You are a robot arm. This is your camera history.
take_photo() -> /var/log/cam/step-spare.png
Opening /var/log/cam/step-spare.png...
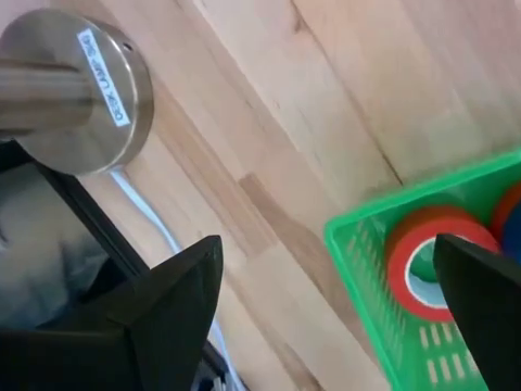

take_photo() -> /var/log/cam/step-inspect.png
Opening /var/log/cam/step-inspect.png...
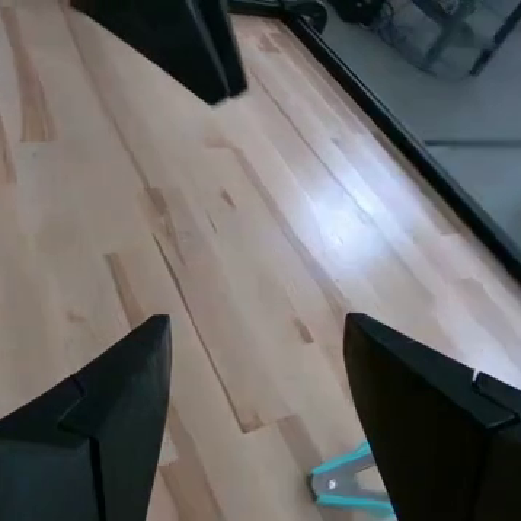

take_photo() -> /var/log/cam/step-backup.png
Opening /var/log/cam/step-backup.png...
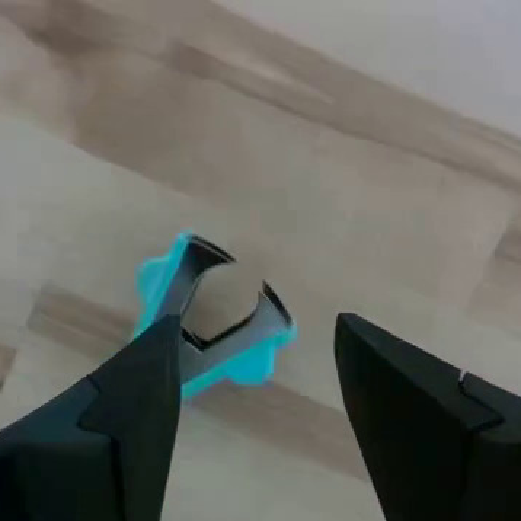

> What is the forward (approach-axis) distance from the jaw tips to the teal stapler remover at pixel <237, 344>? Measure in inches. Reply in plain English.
1.0 inches along the approach axis.
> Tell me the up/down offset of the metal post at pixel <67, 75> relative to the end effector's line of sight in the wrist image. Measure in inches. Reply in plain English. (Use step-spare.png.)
Just 1.9 inches up.
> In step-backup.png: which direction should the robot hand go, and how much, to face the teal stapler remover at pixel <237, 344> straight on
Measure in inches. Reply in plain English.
The offset is 0.3 inches left and 0.6 inches down.
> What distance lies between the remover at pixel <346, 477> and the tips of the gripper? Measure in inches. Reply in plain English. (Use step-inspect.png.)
Approximately 8.6 inches.
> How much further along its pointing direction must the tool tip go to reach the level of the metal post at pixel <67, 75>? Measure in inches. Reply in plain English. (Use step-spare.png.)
I'd say 4.4 inches.
